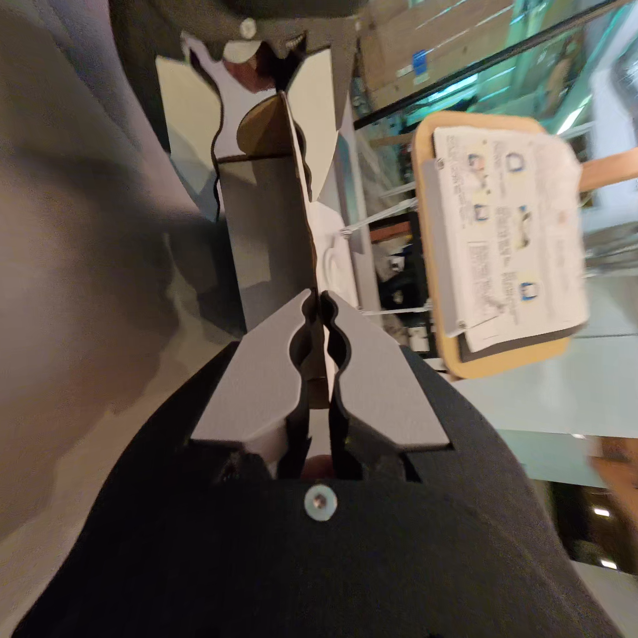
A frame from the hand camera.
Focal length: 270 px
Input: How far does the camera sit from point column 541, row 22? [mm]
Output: Around 3615mm.
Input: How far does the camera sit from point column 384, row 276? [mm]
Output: Around 3766mm.
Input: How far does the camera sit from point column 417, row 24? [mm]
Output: Around 2946mm.
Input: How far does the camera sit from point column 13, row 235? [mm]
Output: Around 124mm.
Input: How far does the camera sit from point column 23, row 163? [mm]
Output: Around 130mm.
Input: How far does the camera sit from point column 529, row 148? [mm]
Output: Around 375mm.
